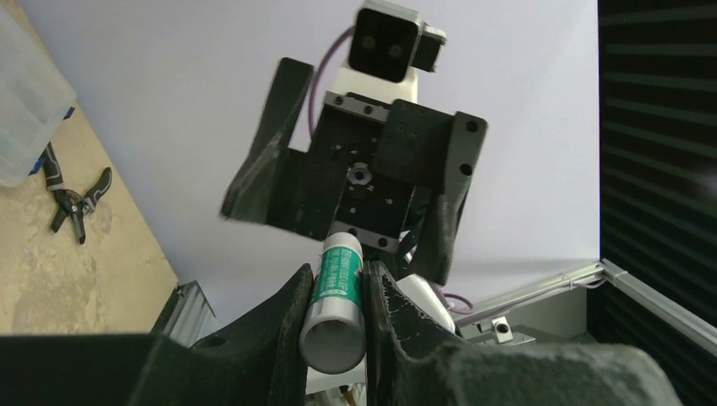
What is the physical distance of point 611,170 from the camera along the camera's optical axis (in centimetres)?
237.3

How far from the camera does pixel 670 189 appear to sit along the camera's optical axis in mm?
2033

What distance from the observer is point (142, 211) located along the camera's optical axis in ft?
2.255

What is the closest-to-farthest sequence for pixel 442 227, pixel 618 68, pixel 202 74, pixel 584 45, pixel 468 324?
pixel 442 227 → pixel 202 74 → pixel 584 45 → pixel 468 324 → pixel 618 68

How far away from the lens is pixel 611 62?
2113 millimetres

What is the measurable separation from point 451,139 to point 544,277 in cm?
82.8

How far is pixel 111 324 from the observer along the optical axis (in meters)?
0.501

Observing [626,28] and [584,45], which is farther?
[626,28]

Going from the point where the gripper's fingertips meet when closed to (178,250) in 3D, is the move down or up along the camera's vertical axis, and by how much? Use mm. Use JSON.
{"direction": "down", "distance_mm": 66}

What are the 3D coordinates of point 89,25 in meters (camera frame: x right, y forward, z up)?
(-0.439, 0.574, 0.288)

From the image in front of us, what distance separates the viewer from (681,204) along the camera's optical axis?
2005 mm

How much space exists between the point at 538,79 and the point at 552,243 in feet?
1.275

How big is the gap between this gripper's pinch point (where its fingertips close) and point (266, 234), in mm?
636

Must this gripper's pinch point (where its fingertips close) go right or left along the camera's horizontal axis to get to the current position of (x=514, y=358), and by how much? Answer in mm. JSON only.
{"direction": "right", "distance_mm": 22}

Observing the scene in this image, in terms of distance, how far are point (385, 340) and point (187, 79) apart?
2.214ft

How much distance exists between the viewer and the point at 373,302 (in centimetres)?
10.2

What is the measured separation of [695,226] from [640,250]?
44.7cm

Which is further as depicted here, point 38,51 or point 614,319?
point 614,319

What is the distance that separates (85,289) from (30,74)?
0.277m

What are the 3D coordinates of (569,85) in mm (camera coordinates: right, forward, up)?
(412, 722, 241)

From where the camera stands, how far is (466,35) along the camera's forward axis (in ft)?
2.162

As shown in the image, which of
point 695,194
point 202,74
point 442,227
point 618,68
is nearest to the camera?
point 442,227

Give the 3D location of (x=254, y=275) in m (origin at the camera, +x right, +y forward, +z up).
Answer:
(-0.238, 0.783, -0.149)

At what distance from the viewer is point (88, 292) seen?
479 mm

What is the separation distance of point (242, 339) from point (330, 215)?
153 mm

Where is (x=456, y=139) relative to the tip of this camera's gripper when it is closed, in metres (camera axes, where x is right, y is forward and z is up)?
(0.061, 0.062, 0.063)

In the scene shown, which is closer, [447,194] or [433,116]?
[447,194]
